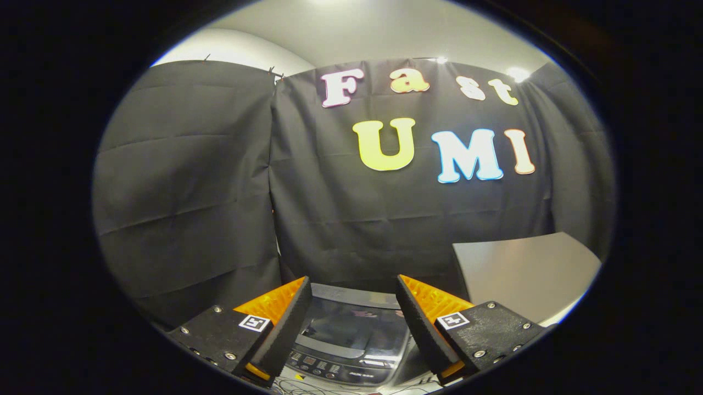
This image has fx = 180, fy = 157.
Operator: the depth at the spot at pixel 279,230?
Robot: 86.8 centimetres
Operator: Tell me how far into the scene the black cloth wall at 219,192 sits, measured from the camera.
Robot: 63.3 centimetres
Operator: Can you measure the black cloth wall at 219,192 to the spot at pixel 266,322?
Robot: 81.1 centimetres
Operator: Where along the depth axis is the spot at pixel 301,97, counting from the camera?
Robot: 85.9 centimetres
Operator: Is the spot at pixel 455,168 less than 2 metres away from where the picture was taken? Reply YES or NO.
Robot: YES
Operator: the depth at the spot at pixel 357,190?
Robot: 91.3 centimetres
